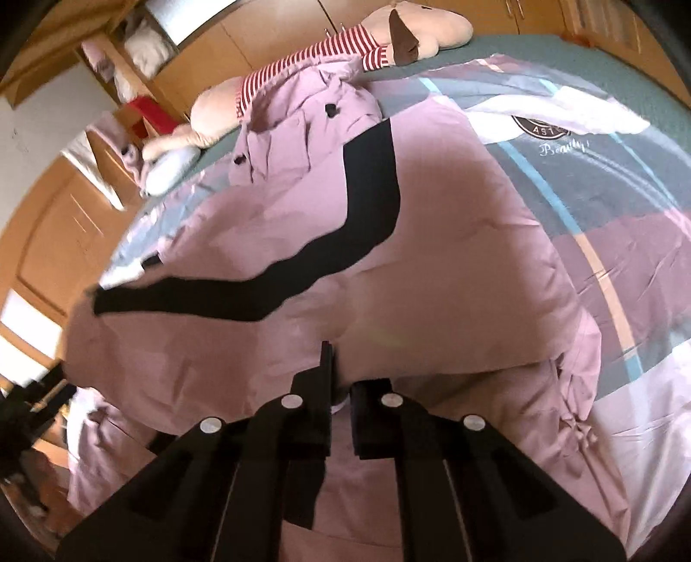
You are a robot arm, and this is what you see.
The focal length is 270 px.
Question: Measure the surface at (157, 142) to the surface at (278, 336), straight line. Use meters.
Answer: 1.042

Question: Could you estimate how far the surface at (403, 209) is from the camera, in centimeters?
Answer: 16.9

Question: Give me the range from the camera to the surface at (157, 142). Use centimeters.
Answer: 73.7

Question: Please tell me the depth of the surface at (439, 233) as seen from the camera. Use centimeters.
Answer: 15.3

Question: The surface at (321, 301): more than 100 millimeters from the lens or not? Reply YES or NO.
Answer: YES

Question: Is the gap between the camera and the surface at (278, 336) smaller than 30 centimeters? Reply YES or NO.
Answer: YES

